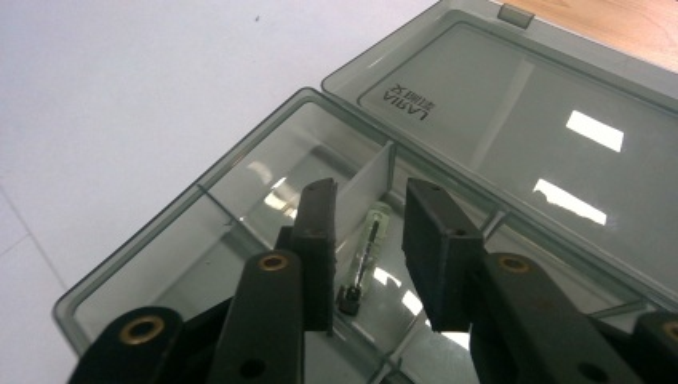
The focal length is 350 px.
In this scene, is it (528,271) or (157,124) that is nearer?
(528,271)

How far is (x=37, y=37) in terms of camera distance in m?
0.26

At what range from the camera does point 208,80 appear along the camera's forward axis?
221mm

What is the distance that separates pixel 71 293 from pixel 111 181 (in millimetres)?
91

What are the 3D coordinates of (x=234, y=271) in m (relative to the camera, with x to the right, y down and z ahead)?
(-0.048, 0.036, 0.160)

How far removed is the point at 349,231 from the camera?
158 mm

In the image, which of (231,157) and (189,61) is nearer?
(231,157)

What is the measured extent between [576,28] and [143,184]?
0.910ft

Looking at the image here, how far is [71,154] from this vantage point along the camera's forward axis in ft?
0.67

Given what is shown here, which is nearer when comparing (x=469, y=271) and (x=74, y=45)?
(x=469, y=271)

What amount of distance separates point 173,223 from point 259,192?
5.1 centimetres

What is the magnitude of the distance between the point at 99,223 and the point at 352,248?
0.13 metres

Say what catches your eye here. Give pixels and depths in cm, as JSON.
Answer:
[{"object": "lid", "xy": [518, 120], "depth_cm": 18.7}, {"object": "divider", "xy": [363, 188], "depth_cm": 14.3}]

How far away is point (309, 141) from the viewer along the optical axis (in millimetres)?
190

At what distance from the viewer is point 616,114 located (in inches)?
7.21

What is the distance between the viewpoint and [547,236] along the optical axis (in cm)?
11.6

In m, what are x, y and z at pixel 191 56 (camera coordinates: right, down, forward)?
(-0.099, -0.092, 0.233)

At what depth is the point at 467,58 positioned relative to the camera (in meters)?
0.21
